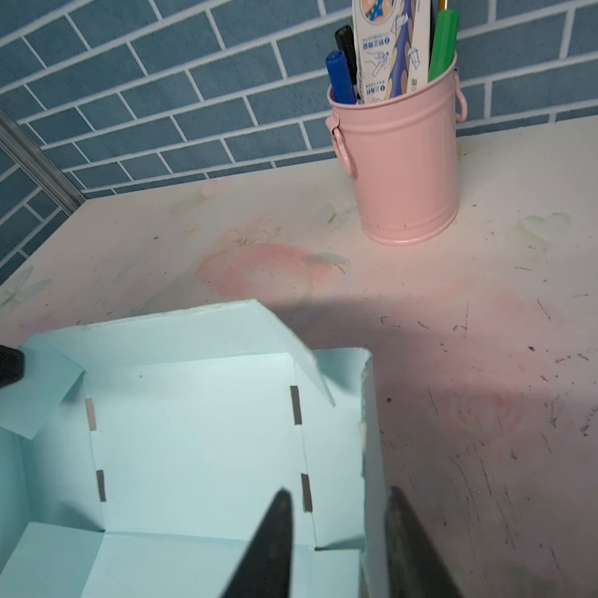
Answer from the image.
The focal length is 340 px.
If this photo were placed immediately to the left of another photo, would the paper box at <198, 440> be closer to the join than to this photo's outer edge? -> no
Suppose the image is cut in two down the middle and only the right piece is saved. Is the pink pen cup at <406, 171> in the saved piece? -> yes
